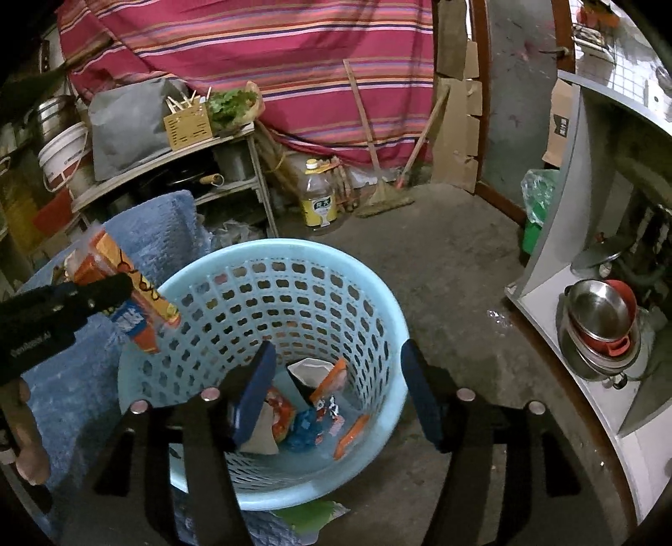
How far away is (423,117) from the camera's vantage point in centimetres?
120.0

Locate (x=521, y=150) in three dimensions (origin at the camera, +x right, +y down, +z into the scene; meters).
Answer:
(0.912, -0.622, 0.922)

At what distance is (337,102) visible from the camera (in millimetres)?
1059

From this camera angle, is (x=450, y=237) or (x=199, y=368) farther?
(x=450, y=237)

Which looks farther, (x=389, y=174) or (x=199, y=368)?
(x=389, y=174)

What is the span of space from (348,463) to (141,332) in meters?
0.166

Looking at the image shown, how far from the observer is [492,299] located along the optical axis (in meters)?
0.803

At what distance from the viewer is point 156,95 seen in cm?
53.7

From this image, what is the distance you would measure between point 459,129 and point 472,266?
2.874 ft

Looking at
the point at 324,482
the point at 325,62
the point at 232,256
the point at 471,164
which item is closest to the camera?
the point at 324,482

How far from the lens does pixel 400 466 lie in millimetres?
467

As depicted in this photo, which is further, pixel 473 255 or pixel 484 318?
pixel 473 255

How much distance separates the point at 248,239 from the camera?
1.026 m

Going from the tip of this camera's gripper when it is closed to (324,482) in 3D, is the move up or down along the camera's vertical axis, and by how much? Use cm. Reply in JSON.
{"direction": "down", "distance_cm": 7.4}

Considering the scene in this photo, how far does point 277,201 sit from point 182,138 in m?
0.580

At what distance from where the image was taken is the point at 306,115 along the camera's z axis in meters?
1.063

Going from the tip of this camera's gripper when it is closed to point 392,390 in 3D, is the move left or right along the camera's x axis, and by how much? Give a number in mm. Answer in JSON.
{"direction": "right", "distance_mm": 33}

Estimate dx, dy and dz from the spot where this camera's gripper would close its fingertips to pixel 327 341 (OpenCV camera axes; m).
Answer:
(-0.014, 0.049, 0.205)

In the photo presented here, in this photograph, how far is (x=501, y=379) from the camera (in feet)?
1.939

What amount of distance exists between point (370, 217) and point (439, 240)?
1.167 feet

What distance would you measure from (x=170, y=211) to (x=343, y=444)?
48.3 centimetres

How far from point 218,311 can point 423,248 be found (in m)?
0.919

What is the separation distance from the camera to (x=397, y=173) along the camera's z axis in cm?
135.8

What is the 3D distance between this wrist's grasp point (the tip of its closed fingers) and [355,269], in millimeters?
112

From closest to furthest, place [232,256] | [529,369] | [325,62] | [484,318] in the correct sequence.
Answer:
[232,256] < [529,369] < [484,318] < [325,62]

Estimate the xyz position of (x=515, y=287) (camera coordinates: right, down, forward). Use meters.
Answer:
(0.540, 0.034, 0.649)

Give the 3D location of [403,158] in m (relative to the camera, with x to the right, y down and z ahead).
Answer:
(0.374, -0.666, 1.323)
